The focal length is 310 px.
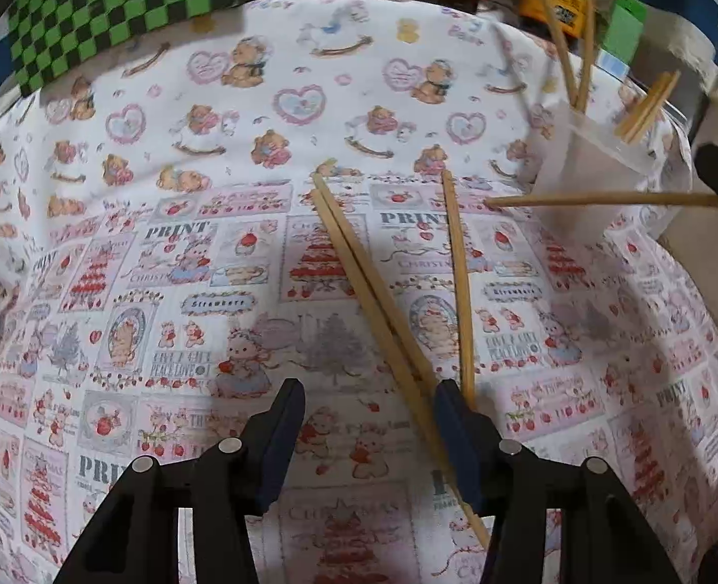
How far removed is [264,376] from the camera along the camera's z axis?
135mm

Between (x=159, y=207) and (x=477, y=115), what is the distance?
26.6cm

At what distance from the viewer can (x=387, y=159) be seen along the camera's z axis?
23.6cm

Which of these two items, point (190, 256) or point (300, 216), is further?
point (300, 216)

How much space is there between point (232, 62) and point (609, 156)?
25.8 centimetres

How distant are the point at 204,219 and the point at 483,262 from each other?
0.638ft

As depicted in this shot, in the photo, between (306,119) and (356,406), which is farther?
(306,119)

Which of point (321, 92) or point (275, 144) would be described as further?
point (275, 144)

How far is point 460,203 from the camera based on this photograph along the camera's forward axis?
228 millimetres

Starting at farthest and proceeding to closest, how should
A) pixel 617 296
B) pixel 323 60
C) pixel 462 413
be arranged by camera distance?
pixel 617 296 → pixel 323 60 → pixel 462 413

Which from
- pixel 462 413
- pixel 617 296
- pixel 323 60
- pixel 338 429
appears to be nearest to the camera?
pixel 462 413

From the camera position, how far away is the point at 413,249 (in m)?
0.191

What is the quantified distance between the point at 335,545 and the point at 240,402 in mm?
74

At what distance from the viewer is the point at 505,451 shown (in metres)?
0.068

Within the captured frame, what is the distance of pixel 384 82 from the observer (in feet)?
0.593

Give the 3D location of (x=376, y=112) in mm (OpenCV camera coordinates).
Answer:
(12, -132, 200)

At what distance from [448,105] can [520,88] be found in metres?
0.067

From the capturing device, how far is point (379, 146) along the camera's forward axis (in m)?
0.225

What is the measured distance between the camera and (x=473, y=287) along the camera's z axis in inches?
6.90

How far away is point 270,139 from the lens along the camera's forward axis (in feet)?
0.667

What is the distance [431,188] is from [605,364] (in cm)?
18.5

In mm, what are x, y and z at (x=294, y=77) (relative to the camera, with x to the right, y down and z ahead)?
(-43, -143, 168)

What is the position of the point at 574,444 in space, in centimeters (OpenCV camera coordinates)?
(10.9, 7.7, 11.6)
